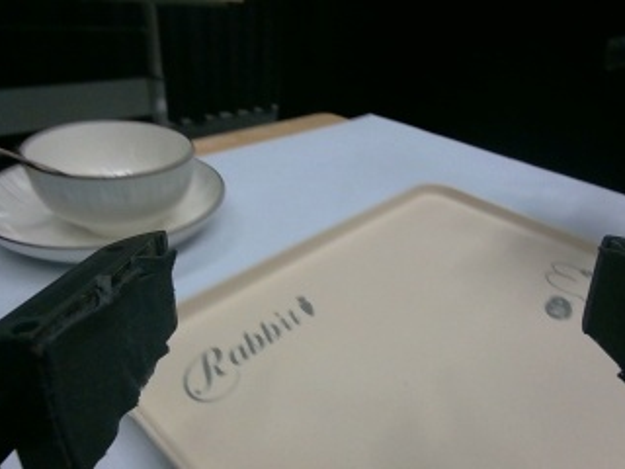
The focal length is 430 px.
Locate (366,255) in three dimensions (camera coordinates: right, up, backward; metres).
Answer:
(0.045, -0.017, -0.353)

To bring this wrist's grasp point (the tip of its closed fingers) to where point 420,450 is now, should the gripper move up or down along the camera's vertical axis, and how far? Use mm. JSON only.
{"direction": "down", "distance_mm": 99}

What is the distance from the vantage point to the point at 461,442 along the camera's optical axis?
0.690 feet

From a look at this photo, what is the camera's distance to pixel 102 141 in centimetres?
36.2

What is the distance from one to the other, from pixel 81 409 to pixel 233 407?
16.7 centimetres

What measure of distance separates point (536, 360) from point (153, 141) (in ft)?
1.111

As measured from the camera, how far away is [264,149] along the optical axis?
550 millimetres

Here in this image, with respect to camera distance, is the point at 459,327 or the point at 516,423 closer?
the point at 516,423

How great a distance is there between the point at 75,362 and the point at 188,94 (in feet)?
8.465

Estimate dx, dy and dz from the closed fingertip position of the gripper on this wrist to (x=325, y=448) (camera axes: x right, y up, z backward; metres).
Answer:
(-0.011, -0.095, -0.090)

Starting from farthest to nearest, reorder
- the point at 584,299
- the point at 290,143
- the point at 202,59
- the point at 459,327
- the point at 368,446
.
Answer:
the point at 202,59
the point at 290,143
the point at 584,299
the point at 459,327
the point at 368,446

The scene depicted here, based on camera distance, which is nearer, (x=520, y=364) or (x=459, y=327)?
(x=520, y=364)

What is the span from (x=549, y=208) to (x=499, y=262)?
0.164 meters

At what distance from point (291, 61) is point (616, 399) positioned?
155.3 cm

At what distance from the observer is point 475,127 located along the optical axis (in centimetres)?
112.0

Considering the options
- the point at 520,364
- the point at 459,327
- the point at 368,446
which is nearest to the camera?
the point at 368,446

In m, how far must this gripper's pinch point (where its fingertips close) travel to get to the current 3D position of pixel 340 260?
0.230

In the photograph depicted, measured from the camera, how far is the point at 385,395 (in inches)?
9.14

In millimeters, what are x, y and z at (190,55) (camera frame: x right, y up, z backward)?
(-653, 964, -2324)

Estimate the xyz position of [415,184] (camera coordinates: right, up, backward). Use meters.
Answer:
(0.121, 0.059, -0.493)

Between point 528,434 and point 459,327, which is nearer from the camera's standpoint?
point 528,434

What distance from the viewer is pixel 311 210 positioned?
0.419 metres

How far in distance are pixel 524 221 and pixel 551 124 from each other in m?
0.635

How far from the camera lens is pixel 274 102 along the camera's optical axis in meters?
2.907

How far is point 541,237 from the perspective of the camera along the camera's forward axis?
1.314ft

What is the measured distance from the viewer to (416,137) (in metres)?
0.651

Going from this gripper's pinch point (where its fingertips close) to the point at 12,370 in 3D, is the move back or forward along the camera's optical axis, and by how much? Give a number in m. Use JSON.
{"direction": "back", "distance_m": 0.054}
